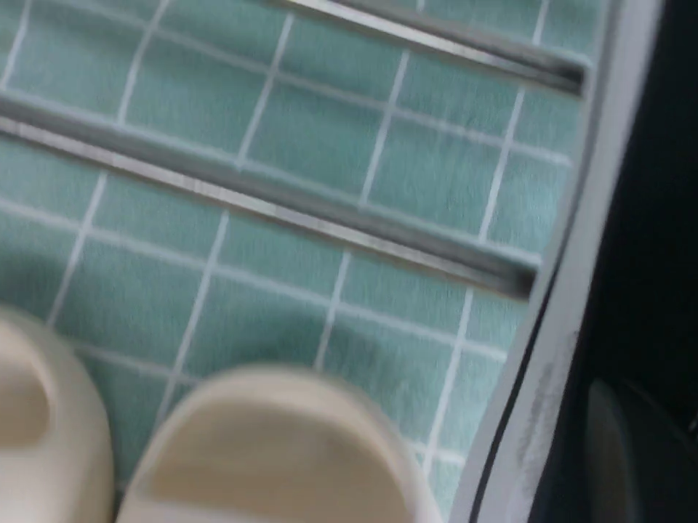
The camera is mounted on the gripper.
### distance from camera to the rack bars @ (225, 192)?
0.256 meters

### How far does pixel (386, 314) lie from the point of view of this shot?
0.247 meters

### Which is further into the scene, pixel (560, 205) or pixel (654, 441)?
Pixel (560, 205)

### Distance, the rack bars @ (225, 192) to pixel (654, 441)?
0.196 meters

